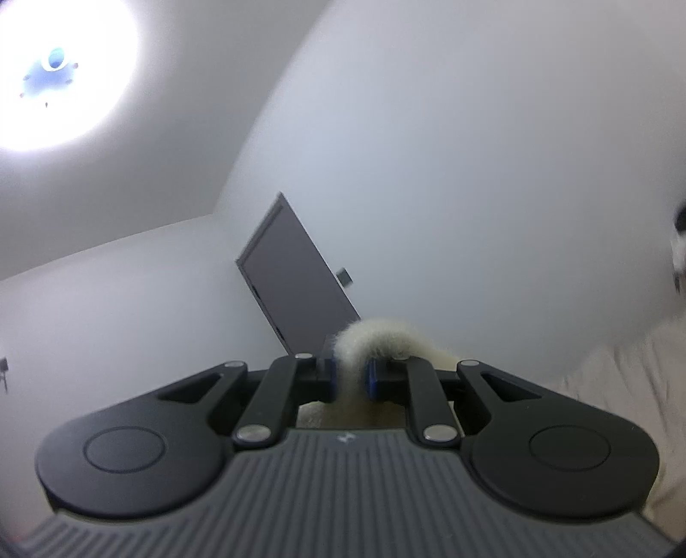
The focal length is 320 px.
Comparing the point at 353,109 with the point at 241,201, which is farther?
the point at 241,201

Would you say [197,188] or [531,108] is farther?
[197,188]

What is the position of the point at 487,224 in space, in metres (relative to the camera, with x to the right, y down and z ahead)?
(0.619, -0.188, 1.317)

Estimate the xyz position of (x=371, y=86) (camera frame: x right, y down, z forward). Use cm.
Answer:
(11.5, -89.7, 141.7)

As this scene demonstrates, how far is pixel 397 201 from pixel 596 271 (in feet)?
3.314

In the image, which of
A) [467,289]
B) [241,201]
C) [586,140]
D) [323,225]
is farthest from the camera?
[241,201]

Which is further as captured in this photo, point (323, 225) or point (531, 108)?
point (323, 225)

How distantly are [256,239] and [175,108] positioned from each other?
1.118 metres

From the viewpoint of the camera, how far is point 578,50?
2.711 ft

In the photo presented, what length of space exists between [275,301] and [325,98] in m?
1.466

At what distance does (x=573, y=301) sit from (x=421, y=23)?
1.444 metres

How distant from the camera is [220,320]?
219.5cm

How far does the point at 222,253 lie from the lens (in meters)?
2.416

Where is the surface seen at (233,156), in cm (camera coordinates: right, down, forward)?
(-79.5, -76.1, 202.9)

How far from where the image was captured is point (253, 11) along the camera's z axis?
1132 millimetres

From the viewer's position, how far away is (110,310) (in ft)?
5.519

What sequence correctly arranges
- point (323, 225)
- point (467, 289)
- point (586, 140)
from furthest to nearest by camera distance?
point (323, 225) > point (467, 289) > point (586, 140)

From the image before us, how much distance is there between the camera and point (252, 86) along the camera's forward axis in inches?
62.12

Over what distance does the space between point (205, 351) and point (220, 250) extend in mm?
823

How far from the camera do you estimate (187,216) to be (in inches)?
89.03

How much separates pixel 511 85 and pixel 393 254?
102.0 cm

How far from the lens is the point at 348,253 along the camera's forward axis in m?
1.815

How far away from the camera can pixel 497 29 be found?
0.991 m
